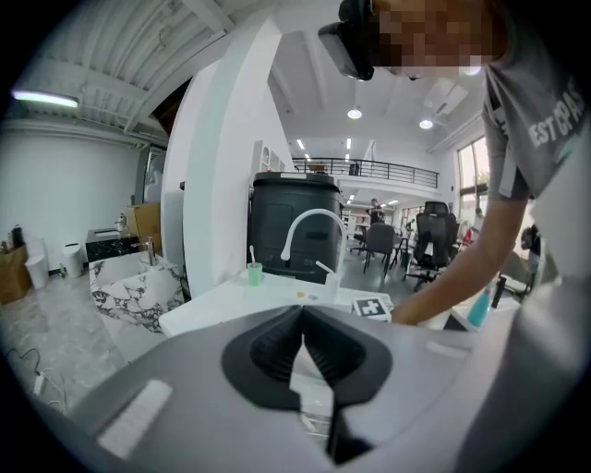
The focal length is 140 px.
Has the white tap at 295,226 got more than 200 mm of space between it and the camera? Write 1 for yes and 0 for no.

1

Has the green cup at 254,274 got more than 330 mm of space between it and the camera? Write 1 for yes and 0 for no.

1

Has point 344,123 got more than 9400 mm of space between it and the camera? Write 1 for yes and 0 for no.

0

